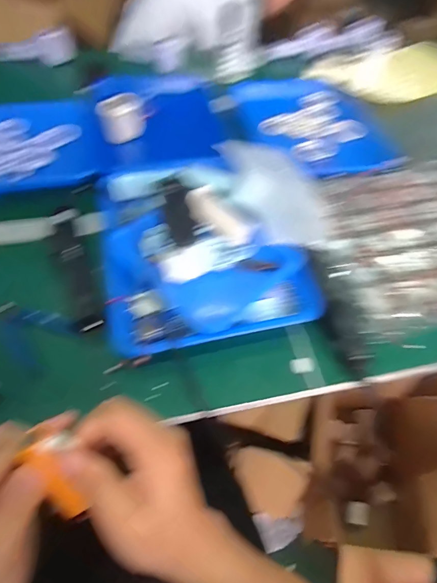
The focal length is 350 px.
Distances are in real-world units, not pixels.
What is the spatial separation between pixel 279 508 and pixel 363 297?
512mm

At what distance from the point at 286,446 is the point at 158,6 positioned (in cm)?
128.4

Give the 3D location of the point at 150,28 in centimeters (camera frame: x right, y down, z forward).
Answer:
(-20.8, -80.0, 107.1)

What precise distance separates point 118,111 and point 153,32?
0.638m

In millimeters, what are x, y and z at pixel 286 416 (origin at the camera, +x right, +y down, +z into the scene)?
(140, 259, 707)

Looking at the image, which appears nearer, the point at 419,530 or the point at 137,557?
the point at 137,557

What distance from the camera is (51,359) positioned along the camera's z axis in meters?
0.406

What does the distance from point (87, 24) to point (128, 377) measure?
161.4 cm

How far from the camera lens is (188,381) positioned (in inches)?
15.81

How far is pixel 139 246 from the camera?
0.492 metres

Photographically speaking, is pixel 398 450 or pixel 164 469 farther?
pixel 398 450

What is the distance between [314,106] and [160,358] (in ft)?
2.159

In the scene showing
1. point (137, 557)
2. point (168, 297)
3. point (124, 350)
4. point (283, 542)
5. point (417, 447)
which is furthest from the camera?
point (417, 447)

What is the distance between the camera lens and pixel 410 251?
1.616ft

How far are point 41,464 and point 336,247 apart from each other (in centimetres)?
42.3

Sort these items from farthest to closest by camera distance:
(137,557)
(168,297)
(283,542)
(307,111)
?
1. (283,542)
2. (307,111)
3. (168,297)
4. (137,557)

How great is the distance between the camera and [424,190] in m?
0.570

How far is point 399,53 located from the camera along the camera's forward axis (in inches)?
35.45

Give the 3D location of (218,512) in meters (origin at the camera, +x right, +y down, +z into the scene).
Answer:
(0.000, 0.187, 0.288)

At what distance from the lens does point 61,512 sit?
258 mm

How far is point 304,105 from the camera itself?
78.2 cm

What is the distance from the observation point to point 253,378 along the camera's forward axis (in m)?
0.425

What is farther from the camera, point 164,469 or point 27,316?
point 27,316
